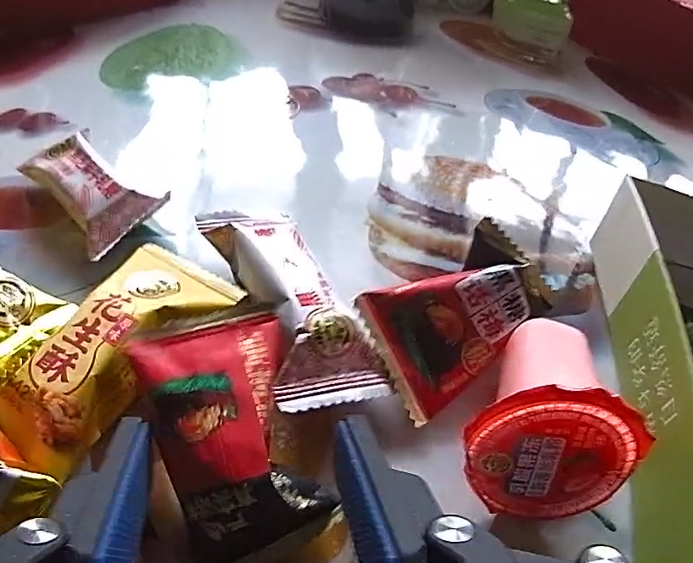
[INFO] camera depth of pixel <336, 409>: 13.9 centimeters
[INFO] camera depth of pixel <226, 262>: 16.8 centimeters
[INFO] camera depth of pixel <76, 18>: 29.3 centimeters
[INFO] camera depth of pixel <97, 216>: 15.6 centimeters
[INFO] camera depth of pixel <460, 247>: 18.7 centimeters
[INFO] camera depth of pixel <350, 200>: 19.6 centimeters
